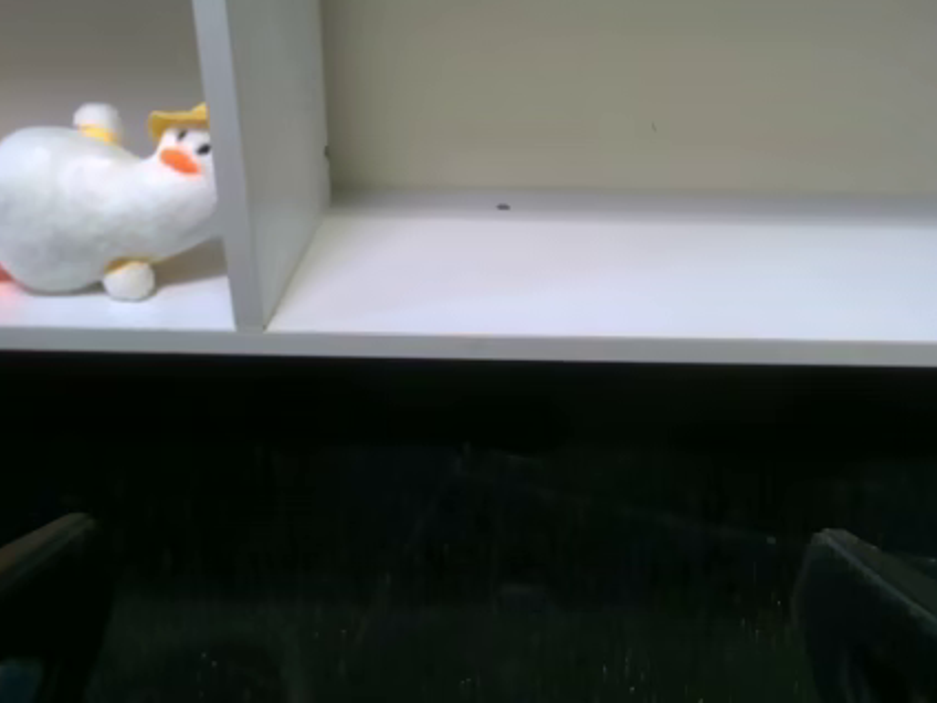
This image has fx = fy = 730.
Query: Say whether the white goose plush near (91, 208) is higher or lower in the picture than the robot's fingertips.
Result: higher
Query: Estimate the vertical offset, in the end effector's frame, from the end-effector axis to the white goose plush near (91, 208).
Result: 0.037 m down
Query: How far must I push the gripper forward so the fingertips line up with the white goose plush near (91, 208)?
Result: around 0.226 m
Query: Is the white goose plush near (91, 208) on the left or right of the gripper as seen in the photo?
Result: left
